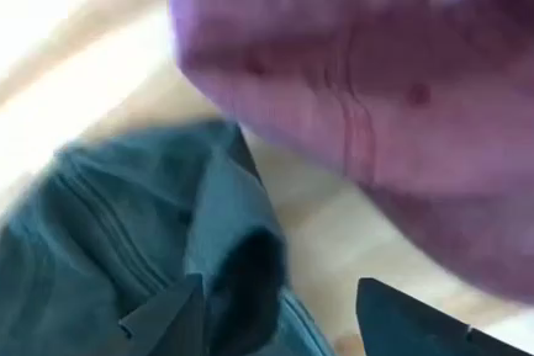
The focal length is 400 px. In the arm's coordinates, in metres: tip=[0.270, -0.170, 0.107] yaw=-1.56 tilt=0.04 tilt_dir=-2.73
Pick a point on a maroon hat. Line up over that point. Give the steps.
Maroon hat: at (460, 99)
Going straight down, the gripper lands at: (263, 173)
Offset right in the image ≈ 0.103 m
Offset up in the image ≈ 0.041 m
Image right, in the arm's axes = (cos(yaw), sin(yaw)) = (cos(-1.56), sin(-1.56)) = (0.011, -1.000)
Image up, in the arm's axes = (-sin(yaw), cos(yaw)) = (1.000, 0.011)
Move = offset right × image right + offset up × image up = 0.103 × (0.011, -1.000) + 0.041 × (1.000, 0.011) = (0.042, -0.103) m
Goal = tip + move = (0.270, -0.170) + (0.042, -0.103) = (0.312, -0.273) m
Length of the move = √(0.042² + (-0.103)²) = 0.111 m
Lined up to begin with (within 0.02 m)? 0.111 ≥ 0.02, so no
